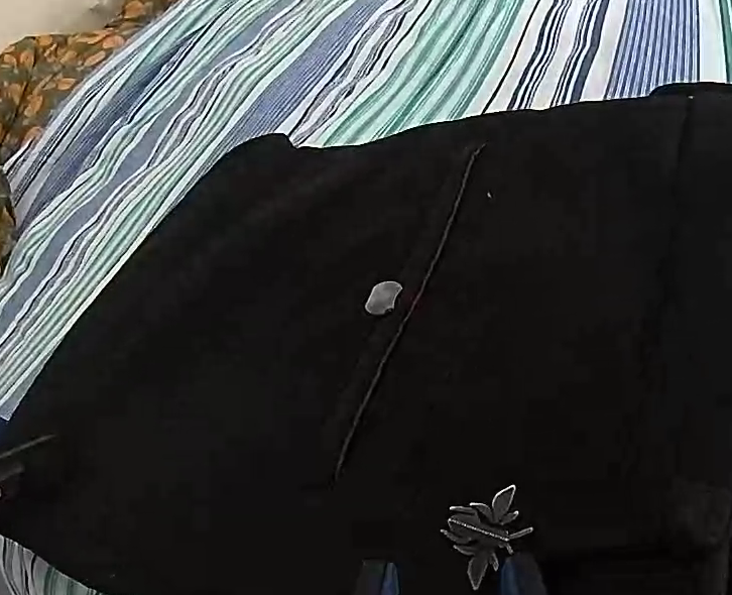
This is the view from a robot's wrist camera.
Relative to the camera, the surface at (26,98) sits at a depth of 80.7 cm.
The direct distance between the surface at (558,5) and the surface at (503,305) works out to 36.6 cm.
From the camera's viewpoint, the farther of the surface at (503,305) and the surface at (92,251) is the surface at (92,251).
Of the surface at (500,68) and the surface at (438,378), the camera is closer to the surface at (438,378).
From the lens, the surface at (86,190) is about 65.1 cm away.
